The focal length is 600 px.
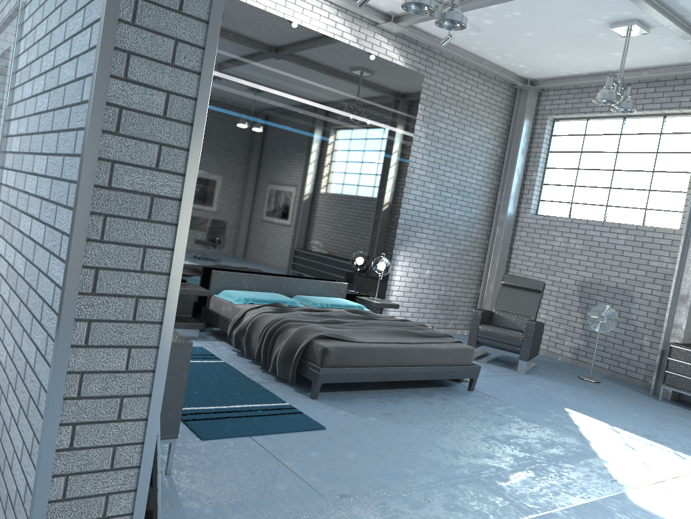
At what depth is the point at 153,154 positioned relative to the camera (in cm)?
165

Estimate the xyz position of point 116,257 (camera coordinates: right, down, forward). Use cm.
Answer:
(-62, 0, 163)

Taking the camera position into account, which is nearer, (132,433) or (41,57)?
(132,433)

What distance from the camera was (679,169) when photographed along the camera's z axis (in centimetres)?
763

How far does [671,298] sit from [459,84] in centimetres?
397

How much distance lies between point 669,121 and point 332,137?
4431 millimetres

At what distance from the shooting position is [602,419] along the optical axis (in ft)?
18.2

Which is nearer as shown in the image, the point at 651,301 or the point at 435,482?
the point at 435,482

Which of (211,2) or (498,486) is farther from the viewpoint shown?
(498,486)

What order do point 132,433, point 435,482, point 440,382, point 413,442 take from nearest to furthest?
point 132,433 < point 435,482 < point 413,442 < point 440,382

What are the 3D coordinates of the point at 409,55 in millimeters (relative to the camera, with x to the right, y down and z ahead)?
(852, -2697, 7907)

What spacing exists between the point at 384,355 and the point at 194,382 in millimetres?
1574

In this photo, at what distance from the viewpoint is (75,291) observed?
157 cm

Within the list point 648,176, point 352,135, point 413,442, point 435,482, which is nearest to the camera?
point 435,482

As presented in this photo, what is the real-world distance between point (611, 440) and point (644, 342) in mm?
3095

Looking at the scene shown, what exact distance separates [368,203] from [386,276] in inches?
41.1

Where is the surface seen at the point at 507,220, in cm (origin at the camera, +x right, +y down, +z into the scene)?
(246, -59, 910)

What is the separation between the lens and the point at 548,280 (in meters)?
8.75

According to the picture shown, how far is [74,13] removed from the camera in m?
1.82

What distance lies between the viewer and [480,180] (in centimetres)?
908

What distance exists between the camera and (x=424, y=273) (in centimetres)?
867

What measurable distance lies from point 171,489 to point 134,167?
6.05 feet

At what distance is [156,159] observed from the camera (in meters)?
1.65
